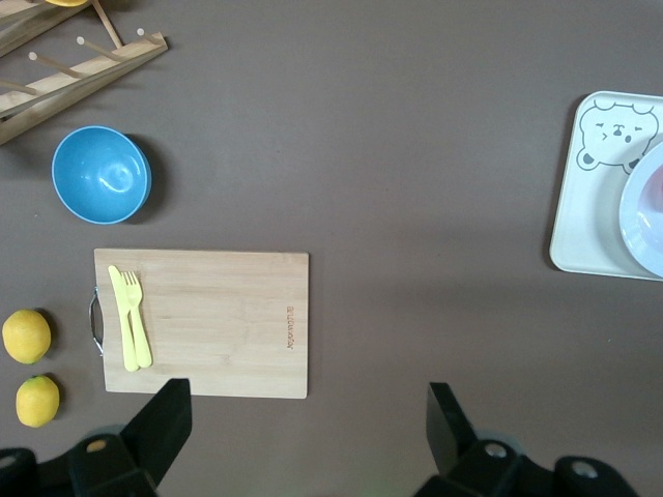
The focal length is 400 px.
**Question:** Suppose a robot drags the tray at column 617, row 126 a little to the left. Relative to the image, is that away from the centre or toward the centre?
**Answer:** toward the centre

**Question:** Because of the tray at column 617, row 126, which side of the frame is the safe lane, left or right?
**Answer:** left

